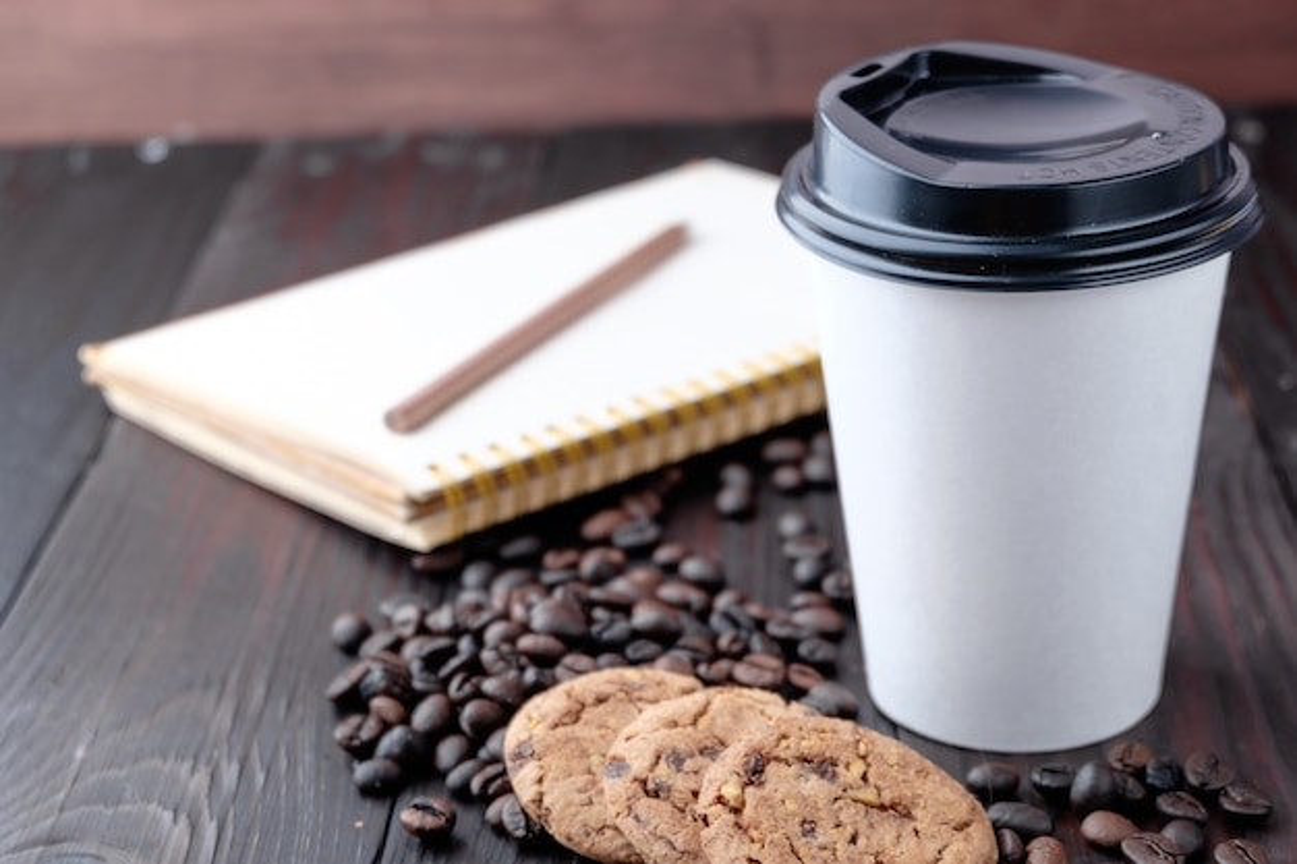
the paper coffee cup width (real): 73 mm
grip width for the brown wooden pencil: 7 mm
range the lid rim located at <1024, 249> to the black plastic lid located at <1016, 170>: 15 mm
